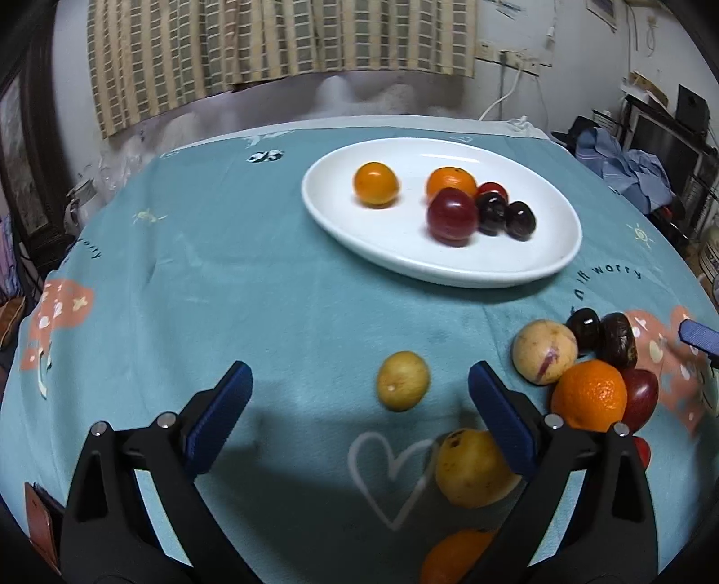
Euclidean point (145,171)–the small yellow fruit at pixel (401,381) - 531 mm
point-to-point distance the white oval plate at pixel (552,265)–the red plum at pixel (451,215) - 79 mm
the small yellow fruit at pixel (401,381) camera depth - 114 mm
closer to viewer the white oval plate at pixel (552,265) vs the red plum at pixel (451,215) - the white oval plate
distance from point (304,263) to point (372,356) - 86 mm
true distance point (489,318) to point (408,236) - 89 mm
